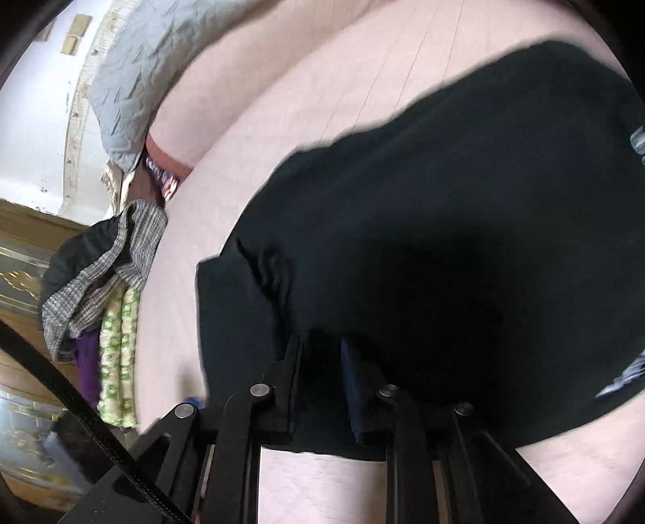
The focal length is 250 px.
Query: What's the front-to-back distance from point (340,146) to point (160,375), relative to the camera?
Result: 7.7 inches
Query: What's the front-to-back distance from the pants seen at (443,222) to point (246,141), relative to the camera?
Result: 8.3 inches
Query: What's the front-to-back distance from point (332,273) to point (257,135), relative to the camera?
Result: 6.0 inches
